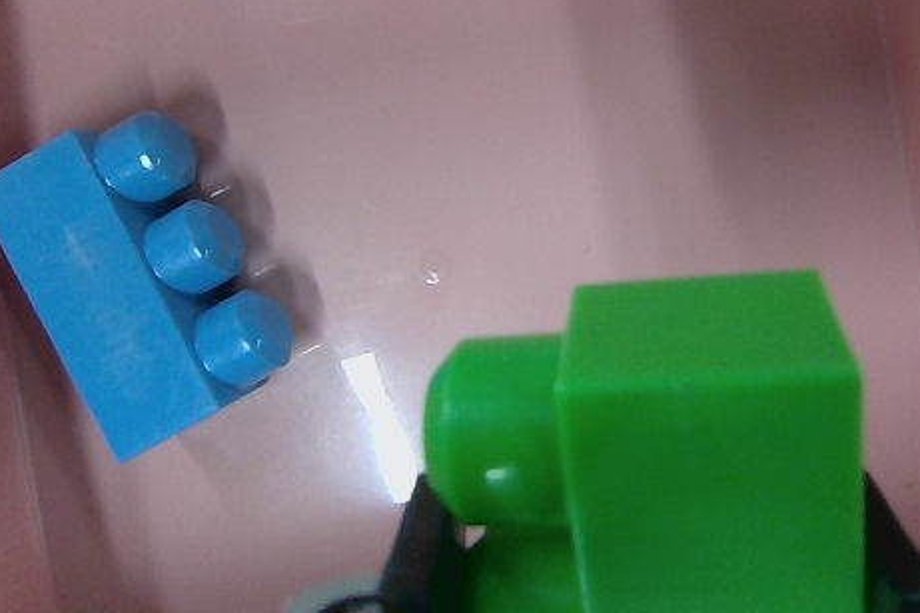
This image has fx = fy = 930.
Would getting the blue block @ x=156, y=356 to the green block @ x=657, y=462 involve moving it closer to the camera or farther from the camera?
A: farther B: closer
B: closer
Which vertical image direction should the gripper follow to keep its distance from the green block @ x=657, y=462?
A: down B: up
A: down
Which sideways direction should the gripper take to line up with the blue block @ x=156, y=356?
A: left B: right
A: left
Compared to the blue block @ x=156, y=356, does the green block @ x=657, y=462 lie to the left or the right in this wrist-camera image?
A: right B: left
A: right
